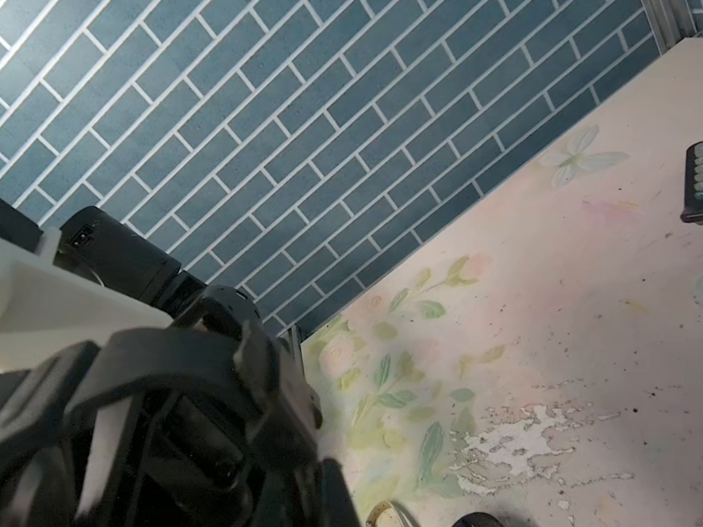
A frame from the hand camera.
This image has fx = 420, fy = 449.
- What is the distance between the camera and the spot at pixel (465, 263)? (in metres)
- Roughly 0.607 m from the viewpoint.
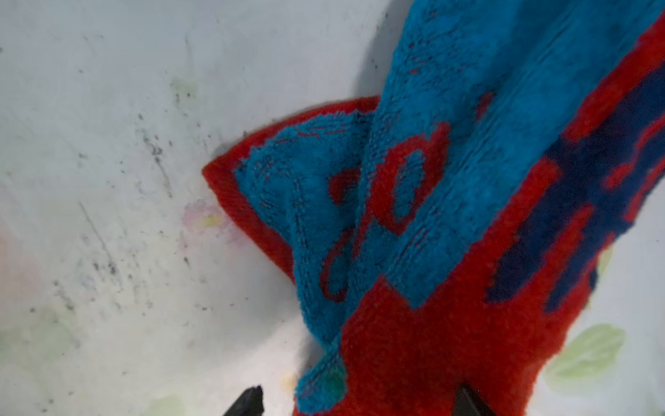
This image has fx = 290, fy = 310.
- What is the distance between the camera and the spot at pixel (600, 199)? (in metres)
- Roughly 0.082 m from the viewpoint.
